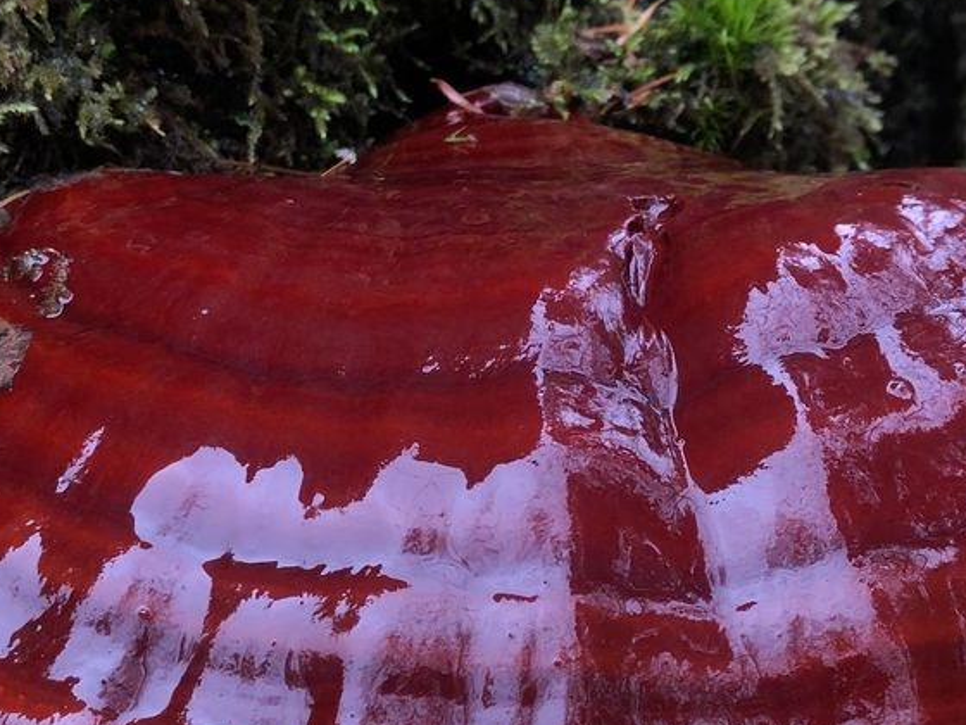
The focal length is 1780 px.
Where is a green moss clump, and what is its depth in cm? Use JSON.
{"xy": [727, 61], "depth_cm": 34.6}
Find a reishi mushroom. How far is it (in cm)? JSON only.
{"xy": [571, 629], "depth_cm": 22.1}
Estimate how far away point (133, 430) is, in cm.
23.6
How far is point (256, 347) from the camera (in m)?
0.24
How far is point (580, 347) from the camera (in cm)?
23.7
